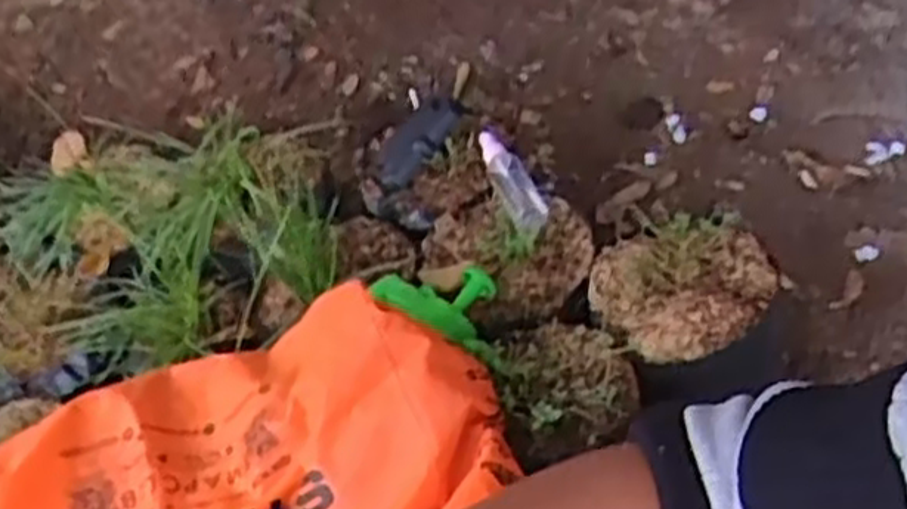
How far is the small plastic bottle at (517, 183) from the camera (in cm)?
96.8
